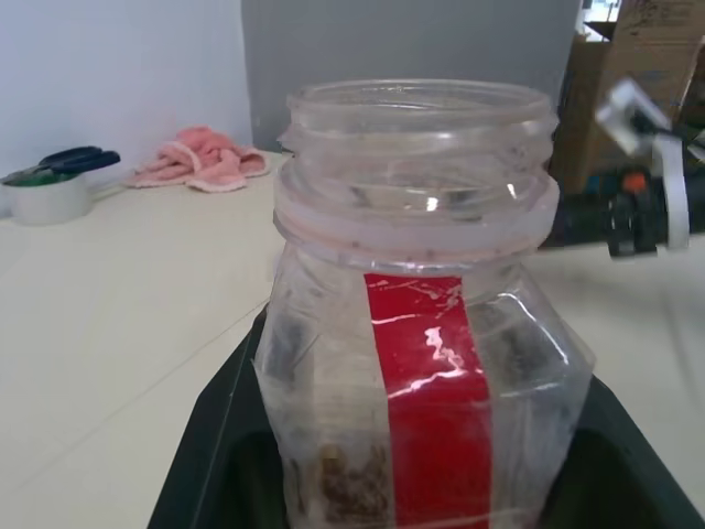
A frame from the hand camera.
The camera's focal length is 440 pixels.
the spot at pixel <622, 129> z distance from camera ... 10.3 in
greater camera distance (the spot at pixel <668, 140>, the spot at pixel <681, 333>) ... the spot at pixel <681, 333>
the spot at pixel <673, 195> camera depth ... 9.7 in
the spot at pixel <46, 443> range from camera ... 9.4 in
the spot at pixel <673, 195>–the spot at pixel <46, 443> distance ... 15.0 in
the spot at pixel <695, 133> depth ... 10.3 in
